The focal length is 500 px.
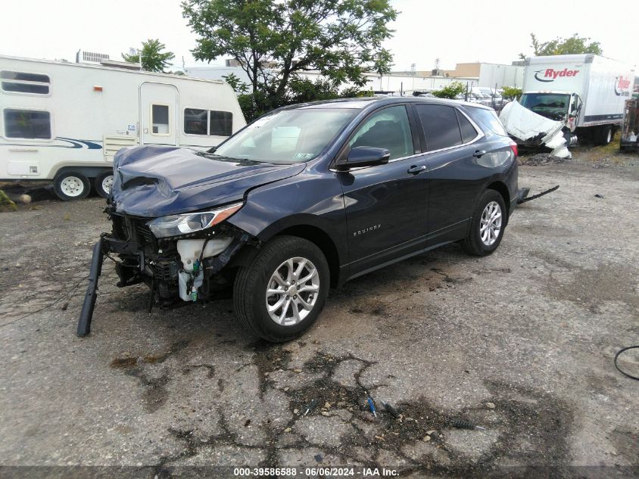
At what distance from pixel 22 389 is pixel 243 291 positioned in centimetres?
150

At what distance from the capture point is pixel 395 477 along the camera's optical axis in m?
2.40

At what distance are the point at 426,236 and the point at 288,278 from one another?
5.83ft

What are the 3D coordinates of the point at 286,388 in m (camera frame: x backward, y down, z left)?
(-3.13, 0.94, 0.21)

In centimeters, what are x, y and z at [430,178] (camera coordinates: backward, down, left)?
(-466, -58, -104)

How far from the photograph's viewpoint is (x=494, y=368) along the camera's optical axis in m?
3.37

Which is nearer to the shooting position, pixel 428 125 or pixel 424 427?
pixel 424 427

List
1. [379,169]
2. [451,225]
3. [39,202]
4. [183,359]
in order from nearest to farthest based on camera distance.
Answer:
[183,359] → [379,169] → [451,225] → [39,202]

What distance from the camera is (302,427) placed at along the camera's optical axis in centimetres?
275

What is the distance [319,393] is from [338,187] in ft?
5.15

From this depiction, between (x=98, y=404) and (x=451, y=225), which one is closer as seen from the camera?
(x=98, y=404)

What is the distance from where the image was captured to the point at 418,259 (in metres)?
5.77

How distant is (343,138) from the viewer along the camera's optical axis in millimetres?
4023

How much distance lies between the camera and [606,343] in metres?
3.75

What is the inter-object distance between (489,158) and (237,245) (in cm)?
337

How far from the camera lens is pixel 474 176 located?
523 cm

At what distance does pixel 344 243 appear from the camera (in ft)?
12.9

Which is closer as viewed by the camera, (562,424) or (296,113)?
(562,424)

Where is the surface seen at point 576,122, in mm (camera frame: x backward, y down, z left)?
(-19117, -4500, -9922)

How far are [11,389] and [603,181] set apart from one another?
13224mm

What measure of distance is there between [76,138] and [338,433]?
885 cm

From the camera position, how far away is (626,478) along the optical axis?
2387 millimetres

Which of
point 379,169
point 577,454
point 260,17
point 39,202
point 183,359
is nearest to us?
point 577,454
